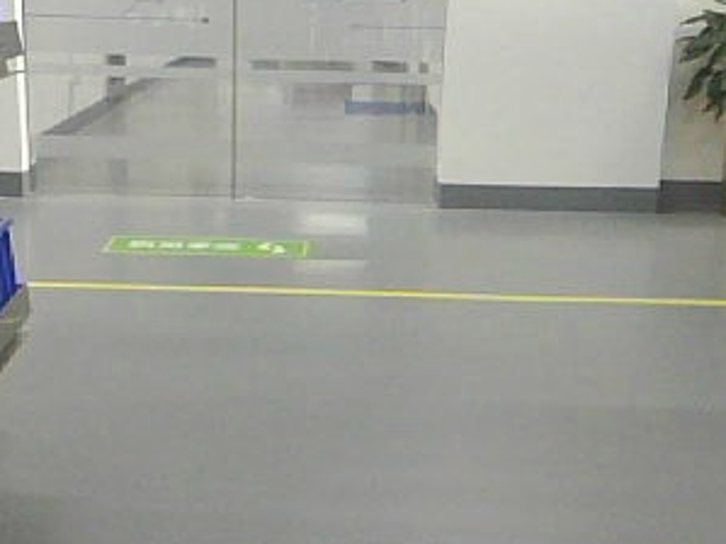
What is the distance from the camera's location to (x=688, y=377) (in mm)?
3089

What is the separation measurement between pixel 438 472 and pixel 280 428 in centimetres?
39.1

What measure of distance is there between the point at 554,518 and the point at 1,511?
1.035 metres

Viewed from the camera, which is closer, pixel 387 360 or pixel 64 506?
pixel 64 506

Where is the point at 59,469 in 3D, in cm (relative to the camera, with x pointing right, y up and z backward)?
(-61.3, -40.3, -239.3)

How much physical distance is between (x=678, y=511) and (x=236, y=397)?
1038 mm

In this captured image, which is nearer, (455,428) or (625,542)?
(625,542)

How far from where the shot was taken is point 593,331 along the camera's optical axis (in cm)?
344.8

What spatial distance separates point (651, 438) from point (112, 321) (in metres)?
1.542

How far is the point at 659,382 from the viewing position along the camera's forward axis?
3.038 m

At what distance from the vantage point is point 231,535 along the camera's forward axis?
2.146m

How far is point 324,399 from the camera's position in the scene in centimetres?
283.1

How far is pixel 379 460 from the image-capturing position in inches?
98.40

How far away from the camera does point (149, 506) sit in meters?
2.244

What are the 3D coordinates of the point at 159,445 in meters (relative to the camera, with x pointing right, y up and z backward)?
(-0.432, -0.372, -2.526)

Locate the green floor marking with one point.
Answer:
[210,244]

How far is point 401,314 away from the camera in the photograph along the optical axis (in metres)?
3.551
